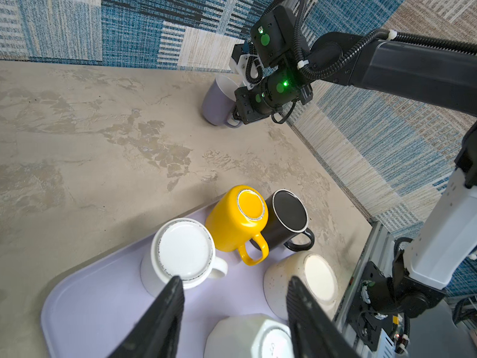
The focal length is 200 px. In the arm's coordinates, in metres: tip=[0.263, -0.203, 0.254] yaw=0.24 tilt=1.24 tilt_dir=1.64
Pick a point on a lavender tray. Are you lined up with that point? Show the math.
Lavender tray: at (94, 306)
Where the gripper would land if lowered vertically: (153, 339)
Gap right in the picture ≈ -0.076 m
Gap up in the picture ≈ 0.027 m
Picture right, in the arm's axes = (cos(yaw), sin(yaw)) = (cos(0.24), sin(0.24)) = (0.971, 0.238)
Picture up, in the arm's axes = (-sin(yaw), cos(yaw)) = (-0.238, 0.971)
Move = gap right · picture right + gap up · picture up = -0.076 · (0.971, 0.238) + 0.027 · (-0.238, 0.971) = (-0.080, 0.008) m
Target = tip + move = (0.263, -0.203) + (-0.080, 0.008) = (0.183, -0.195) m
Length of the move = √((-0.080)² + 0.008²) = 0.080 m
Lined up (within 0.02 m)? 0.080 ≥ 0.02, so no
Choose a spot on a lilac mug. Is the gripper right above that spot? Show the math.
Lilac mug: at (218, 106)
Where the gripper would land if lowered vertically: (153, 339)
Gap right in the picture ≈ 0.033 m
Gap up in the picture ≈ 0.416 m
Picture right, in the arm's axes = (cos(yaw), sin(yaw)) = (cos(0.24), sin(0.24)) = (0.971, 0.238)
Picture up, in the arm's axes = (-sin(yaw), cos(yaw)) = (-0.238, 0.971)
Move = gap right · picture right + gap up · picture up = 0.033 · (0.971, 0.238) + 0.416 · (-0.238, 0.971) = (-0.067, 0.412) m
Target = tip + move = (0.263, -0.203) + (-0.067, 0.412) = (0.196, 0.209) m
Length of the move = √((-0.067)² + 0.412²) = 0.417 m
Lined up (within 0.02 m)? 0.417 ≥ 0.02, so no
